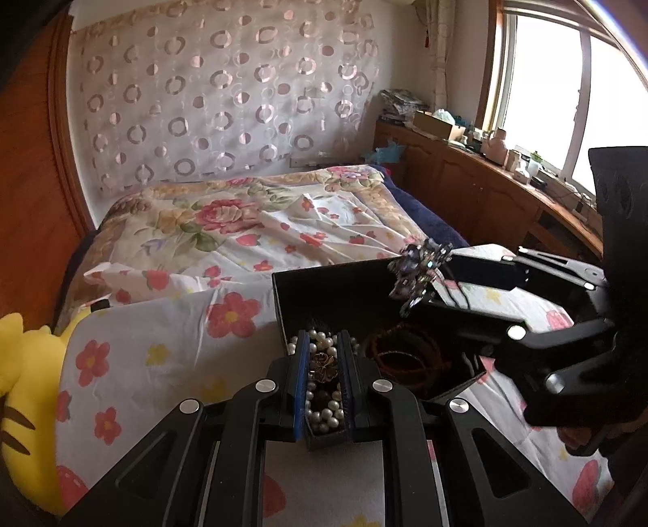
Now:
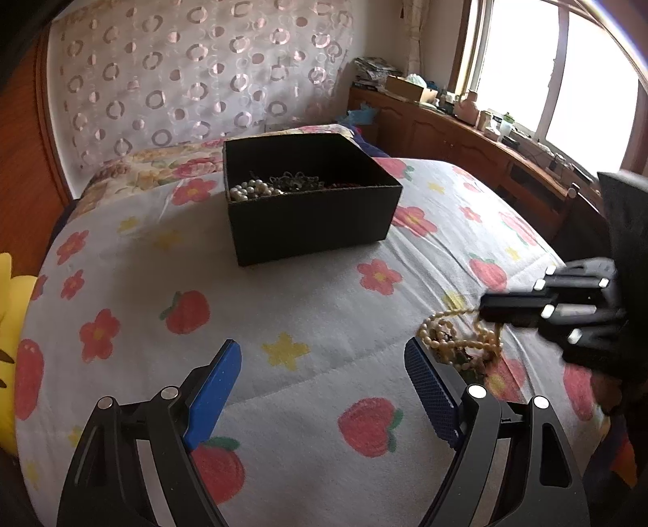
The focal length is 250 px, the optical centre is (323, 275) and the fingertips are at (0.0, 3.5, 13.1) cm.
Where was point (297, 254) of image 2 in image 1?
[370, 436]
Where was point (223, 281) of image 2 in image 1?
[293, 467]
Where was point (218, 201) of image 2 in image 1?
[268, 340]
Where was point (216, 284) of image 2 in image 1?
[285, 471]
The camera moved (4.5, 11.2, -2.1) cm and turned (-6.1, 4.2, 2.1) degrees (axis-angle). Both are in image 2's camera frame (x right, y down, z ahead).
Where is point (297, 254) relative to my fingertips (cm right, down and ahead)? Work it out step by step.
Same point in image 1: (370, 436)
Lens distortion: too large to triangulate
Estimated depth: about 18.8 cm
Right of the camera = (x - centre x) * depth / focal length = (297 - 323) * 18.8 / 250 = -2.0 cm
Down from the camera = (y - centre y) * depth / focal length = (254 - 275) * 18.8 / 250 = -1.6 cm
Offset = (right, down, depth) - fingertips = (-2.0, -1.6, 18.8) - (0.0, 3.5, 13.1) = (-2.0, -5.1, 5.7) cm
Would the fingertips close on that exact spot? no
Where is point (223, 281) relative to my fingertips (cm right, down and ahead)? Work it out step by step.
Same point in image 1: (293, 467)
Lens distortion: too large to triangulate
Estimated depth: about 16.7 cm
Right of the camera: about -7.1 cm
Down from the camera: about 0.4 cm
Offset = (right, down, depth) - fingertips = (-7.1, 0.4, 16.7) - (0.0, 3.5, 13.1) = (-7.1, -3.1, 3.6) cm
Would the fingertips close on that exact spot? no
